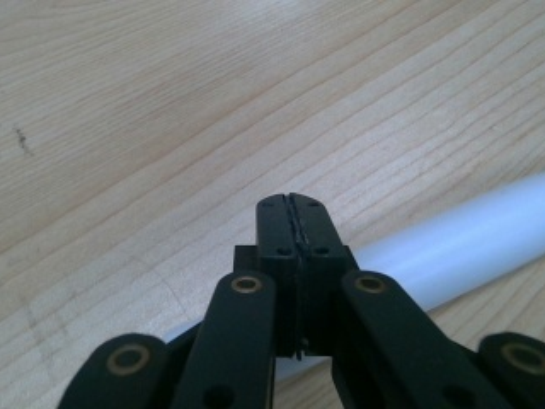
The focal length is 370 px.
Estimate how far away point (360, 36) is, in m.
0.163
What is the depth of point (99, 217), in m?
0.140
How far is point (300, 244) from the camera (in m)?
0.084
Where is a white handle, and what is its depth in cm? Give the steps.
Position in the image: (484, 234)
Edge pixels: (478, 198), (510, 272)
Size in pixels = √((510 - 478)² + (272 - 198)²) = 81 px
Actual size ≈ 2.7 cm
Depth = focal length · actual size / size in pixels = 370 · 2.7 / 81 = 12.3 cm
